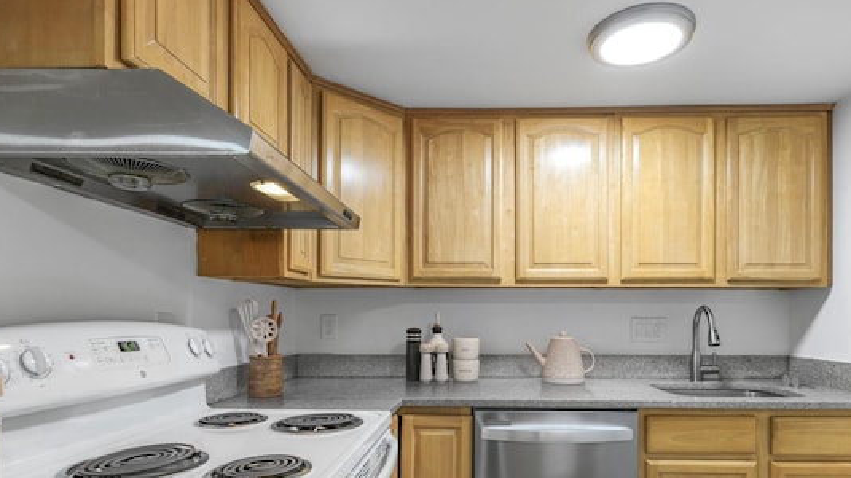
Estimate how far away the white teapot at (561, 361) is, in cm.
236.5
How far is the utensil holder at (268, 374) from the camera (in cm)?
194.4
